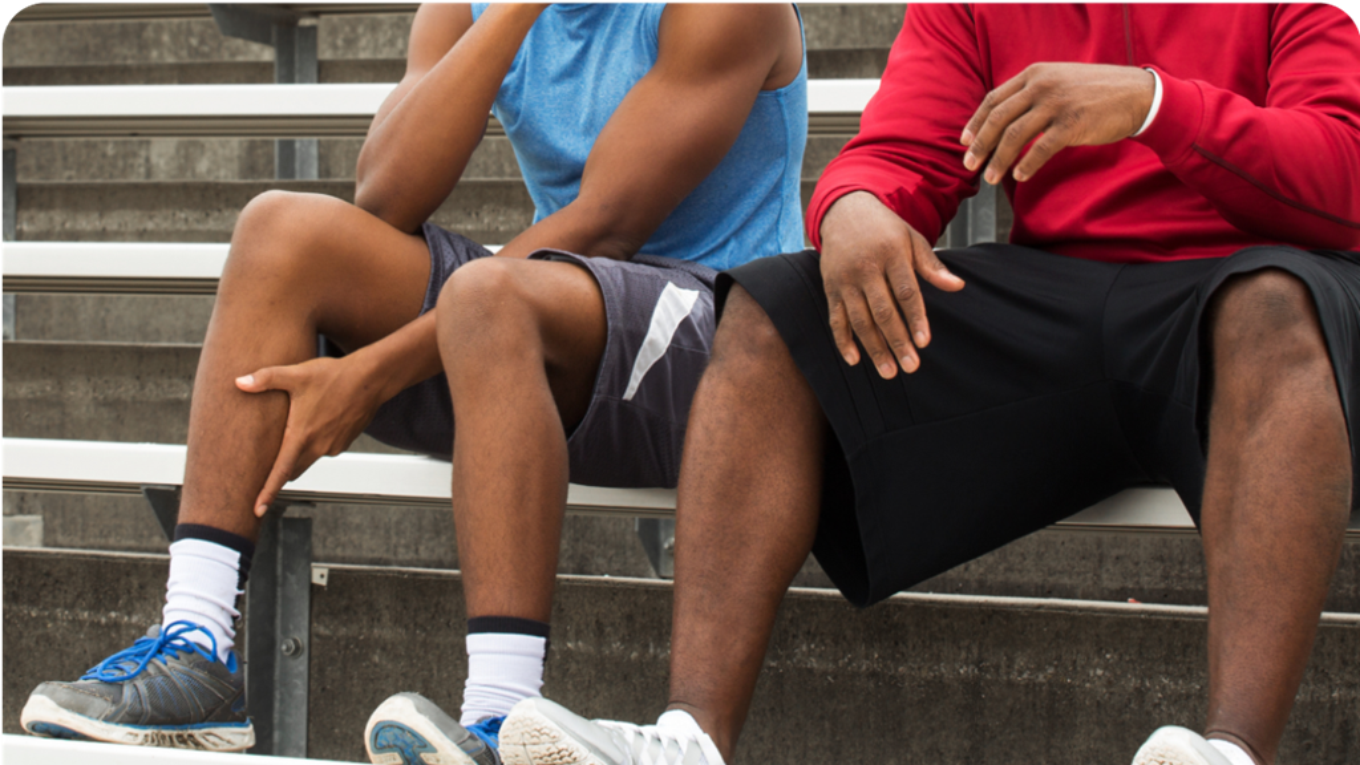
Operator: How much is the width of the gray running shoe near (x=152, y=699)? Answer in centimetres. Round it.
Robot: Around 10cm.
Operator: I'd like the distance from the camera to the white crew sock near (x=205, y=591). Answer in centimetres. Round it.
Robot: Around 167cm.
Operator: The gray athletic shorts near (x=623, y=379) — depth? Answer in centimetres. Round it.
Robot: Around 174cm.
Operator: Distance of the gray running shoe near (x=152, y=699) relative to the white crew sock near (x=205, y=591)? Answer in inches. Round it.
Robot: Around 5in.
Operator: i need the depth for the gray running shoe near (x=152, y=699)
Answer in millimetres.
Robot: Around 1604mm.
